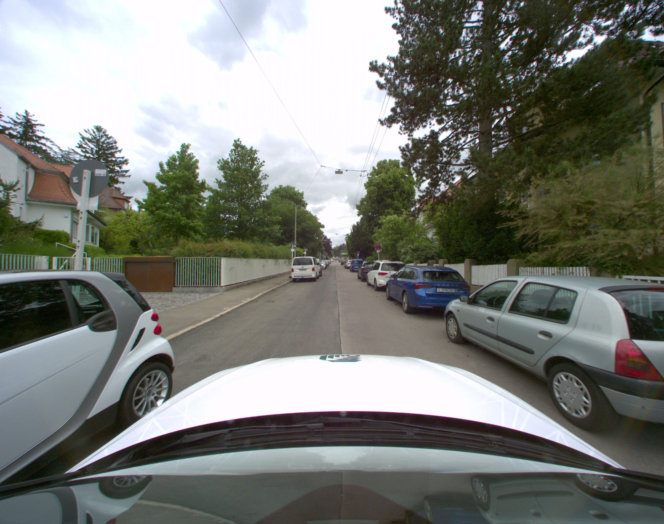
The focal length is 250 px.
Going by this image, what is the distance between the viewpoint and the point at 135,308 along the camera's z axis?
2.46 m

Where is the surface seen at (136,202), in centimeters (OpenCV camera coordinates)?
(-1258, -365, 1565)

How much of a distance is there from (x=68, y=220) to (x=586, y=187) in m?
29.5

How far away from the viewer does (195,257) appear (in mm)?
12369

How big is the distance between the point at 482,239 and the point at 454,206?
122 inches

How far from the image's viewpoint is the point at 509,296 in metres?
3.48

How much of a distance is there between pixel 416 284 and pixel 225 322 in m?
5.40

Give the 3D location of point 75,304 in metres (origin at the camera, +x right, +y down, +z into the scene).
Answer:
(-2.11, 0.35, 2.01)

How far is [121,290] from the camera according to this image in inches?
93.3

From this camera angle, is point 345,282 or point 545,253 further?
point 345,282

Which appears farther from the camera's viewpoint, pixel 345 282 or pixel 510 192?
pixel 345 282

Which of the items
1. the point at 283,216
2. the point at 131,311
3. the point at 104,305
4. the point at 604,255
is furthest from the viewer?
the point at 283,216

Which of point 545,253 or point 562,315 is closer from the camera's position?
point 562,315

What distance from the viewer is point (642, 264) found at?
5410mm

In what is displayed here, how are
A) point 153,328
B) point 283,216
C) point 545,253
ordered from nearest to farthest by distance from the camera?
point 153,328
point 545,253
point 283,216

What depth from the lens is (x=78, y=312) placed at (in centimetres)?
210

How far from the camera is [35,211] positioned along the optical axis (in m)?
17.9

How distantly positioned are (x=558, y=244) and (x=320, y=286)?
37.0 feet

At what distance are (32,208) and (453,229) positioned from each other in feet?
91.9

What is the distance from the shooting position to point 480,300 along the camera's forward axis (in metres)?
4.31

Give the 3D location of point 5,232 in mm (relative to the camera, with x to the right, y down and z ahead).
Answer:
(-14376, -1217, 10792)

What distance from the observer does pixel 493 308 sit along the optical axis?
146 inches

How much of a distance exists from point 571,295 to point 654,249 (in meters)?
5.42
